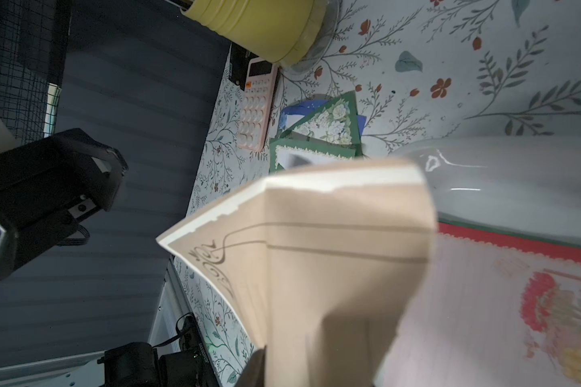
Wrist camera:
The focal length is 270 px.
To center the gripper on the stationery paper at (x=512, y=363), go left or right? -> right
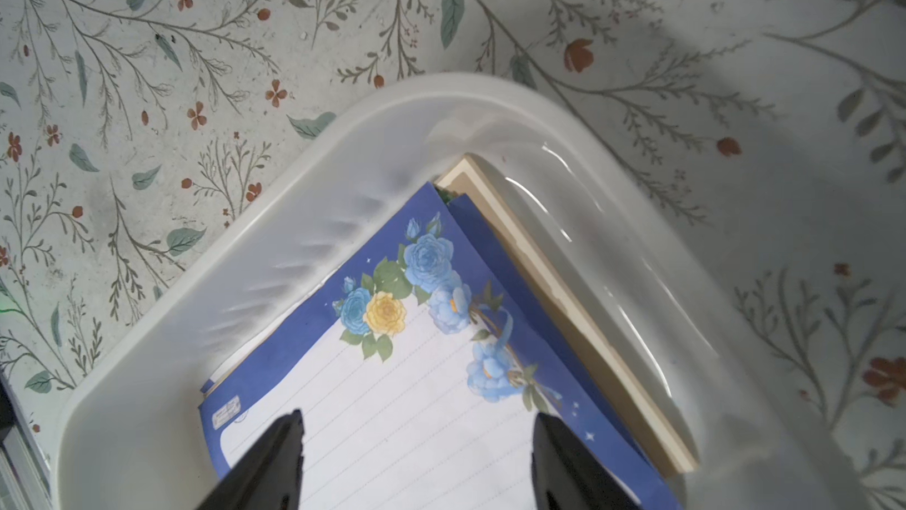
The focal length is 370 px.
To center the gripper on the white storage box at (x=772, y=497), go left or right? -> right
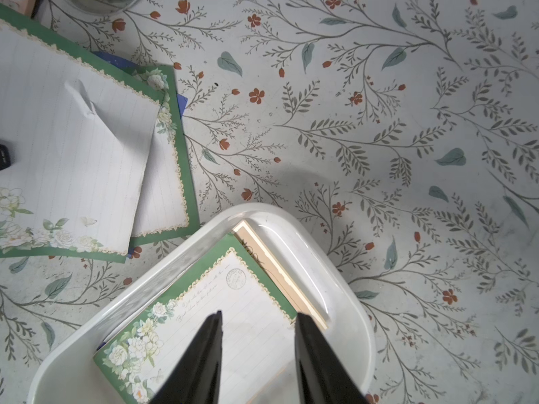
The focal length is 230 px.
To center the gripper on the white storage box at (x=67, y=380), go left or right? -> left
